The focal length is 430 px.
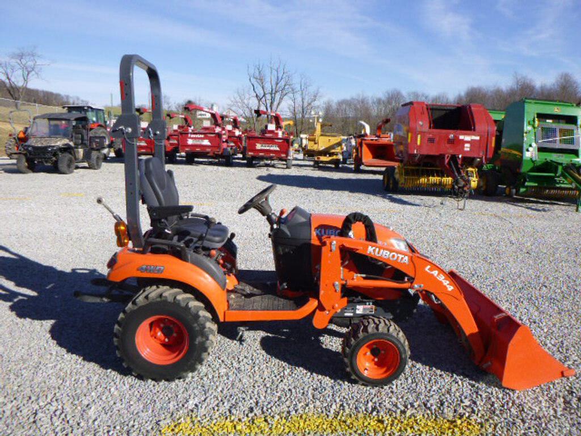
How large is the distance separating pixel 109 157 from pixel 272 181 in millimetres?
11219

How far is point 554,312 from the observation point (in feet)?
14.0

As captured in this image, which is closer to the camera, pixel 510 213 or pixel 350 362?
pixel 350 362

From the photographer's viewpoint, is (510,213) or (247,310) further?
(510,213)

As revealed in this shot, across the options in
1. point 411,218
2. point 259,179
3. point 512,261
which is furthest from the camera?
point 259,179

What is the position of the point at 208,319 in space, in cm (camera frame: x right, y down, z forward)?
(-57, 71, 300)

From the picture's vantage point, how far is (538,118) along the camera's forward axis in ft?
35.1

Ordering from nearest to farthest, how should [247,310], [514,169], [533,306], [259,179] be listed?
[247,310]
[533,306]
[514,169]
[259,179]

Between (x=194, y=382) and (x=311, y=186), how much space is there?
9880 mm

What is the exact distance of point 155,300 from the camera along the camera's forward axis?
297 cm

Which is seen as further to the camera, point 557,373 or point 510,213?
point 510,213

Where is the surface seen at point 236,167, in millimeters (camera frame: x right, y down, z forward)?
(-2284, -2141, 18062)

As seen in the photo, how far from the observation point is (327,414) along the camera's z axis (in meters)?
2.71

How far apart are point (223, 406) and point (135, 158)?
1.76 meters

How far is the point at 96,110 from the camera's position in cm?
1988

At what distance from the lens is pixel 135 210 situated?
3020 millimetres

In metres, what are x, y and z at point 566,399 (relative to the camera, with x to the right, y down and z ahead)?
(1.86, 1.23, 2.89)

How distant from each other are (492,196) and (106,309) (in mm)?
10532

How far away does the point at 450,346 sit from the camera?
11.8 ft

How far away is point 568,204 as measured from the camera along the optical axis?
10727 millimetres

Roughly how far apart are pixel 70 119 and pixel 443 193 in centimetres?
1217

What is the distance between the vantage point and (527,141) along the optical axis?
1036 cm

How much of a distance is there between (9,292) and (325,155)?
16033mm
